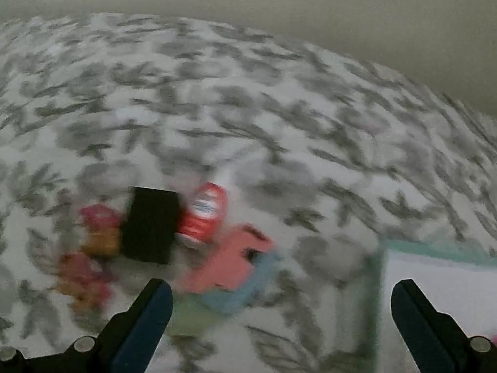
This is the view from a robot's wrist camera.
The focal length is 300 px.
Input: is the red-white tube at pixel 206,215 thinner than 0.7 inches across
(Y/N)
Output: N
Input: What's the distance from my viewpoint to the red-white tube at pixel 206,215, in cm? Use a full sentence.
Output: The distance from the camera to the red-white tube at pixel 206,215 is 22.5 centimetres.
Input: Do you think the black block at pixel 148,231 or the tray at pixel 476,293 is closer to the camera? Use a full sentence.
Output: Of the black block at pixel 148,231 and the tray at pixel 476,293, the shallower in depth is the black block.
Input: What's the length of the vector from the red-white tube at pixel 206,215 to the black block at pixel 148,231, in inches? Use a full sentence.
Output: The estimated distance from the black block at pixel 148,231 to the red-white tube at pixel 206,215 is 1.8 inches.
